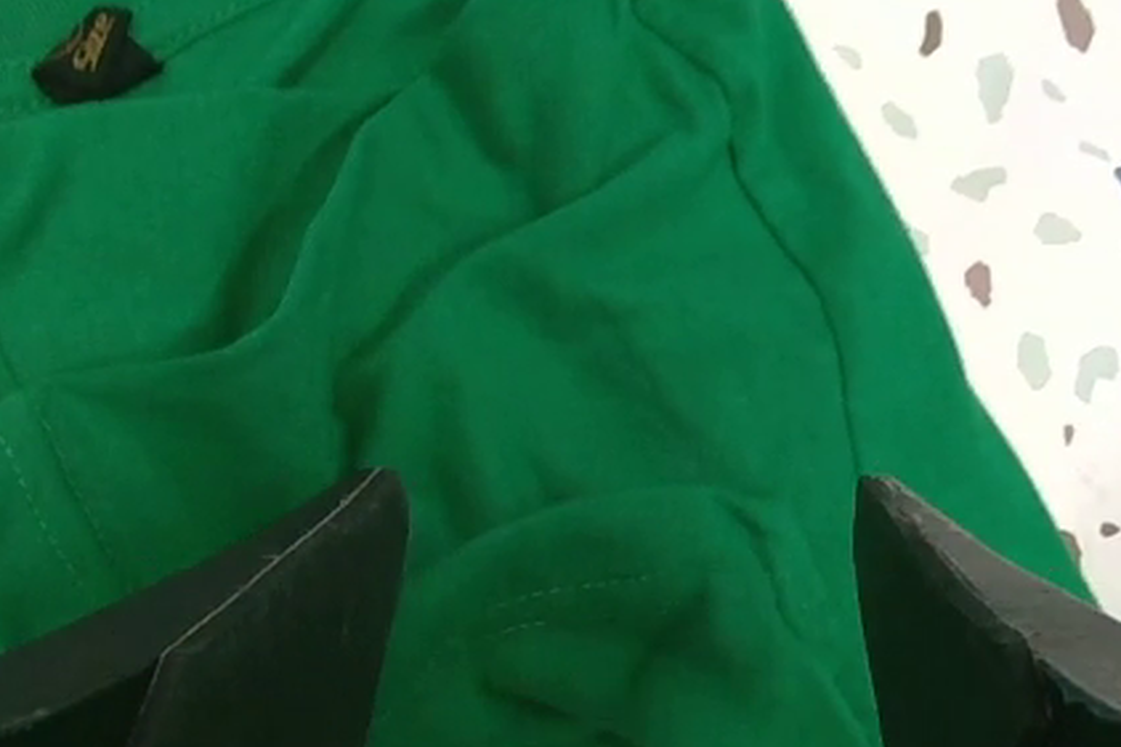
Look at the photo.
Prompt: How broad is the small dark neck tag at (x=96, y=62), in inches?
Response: 0.5 in

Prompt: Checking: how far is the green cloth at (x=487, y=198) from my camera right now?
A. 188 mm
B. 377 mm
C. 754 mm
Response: A.

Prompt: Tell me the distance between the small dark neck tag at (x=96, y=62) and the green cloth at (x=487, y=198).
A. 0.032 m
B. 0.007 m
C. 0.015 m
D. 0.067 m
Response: D.

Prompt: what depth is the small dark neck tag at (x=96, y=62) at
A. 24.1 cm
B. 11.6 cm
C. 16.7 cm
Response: C.

